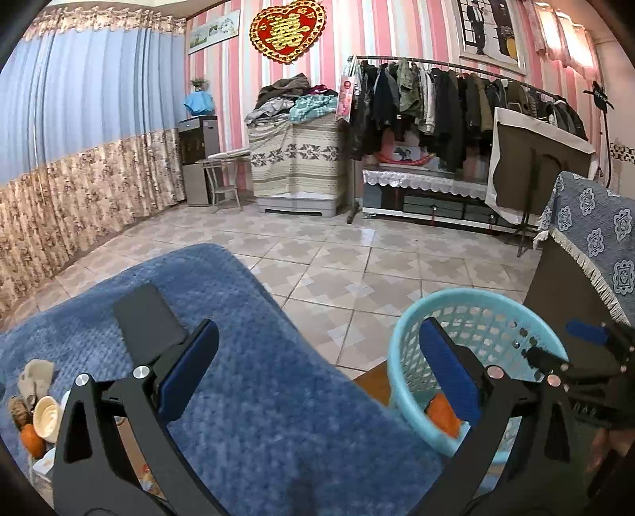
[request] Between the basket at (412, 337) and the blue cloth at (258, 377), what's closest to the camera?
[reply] The blue cloth is closest.
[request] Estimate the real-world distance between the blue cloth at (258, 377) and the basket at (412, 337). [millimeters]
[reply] Straight line: 200 millimeters.
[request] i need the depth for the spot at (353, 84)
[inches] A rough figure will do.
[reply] 57 inches.
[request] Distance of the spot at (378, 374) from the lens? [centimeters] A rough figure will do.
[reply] It's 45 centimeters away.
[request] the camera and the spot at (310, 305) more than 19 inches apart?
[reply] Yes
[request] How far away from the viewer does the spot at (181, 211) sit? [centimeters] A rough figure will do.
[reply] Somewhere near 243 centimeters.
